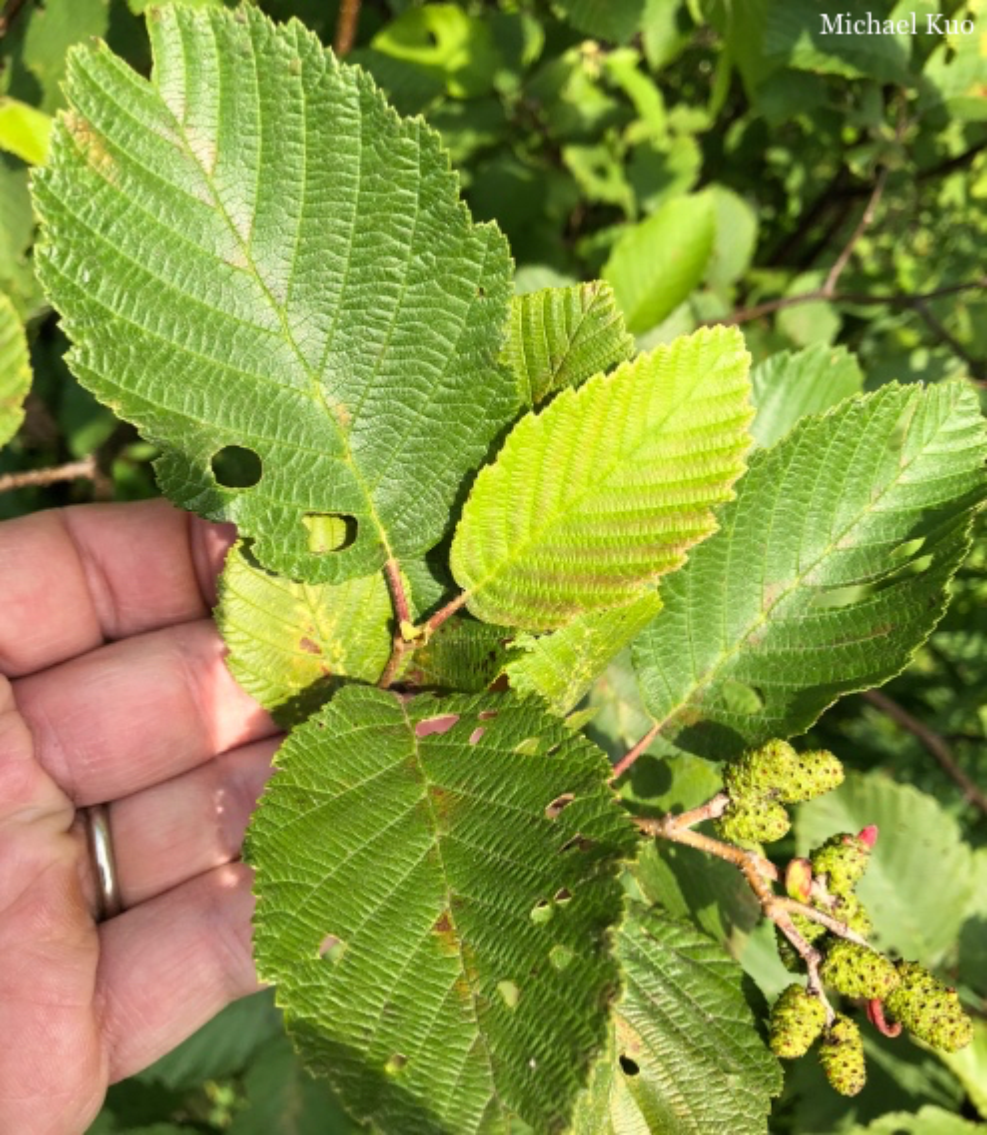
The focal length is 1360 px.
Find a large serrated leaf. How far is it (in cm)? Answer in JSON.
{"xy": [276, 286], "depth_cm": 20.9}
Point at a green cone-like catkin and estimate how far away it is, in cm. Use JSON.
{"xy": [930, 1008], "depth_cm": 21.2}
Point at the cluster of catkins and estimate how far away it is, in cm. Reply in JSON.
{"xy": [838, 902], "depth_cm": 22.0}
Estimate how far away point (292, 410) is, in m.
0.214
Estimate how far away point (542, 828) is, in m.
0.205
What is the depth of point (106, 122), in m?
0.202
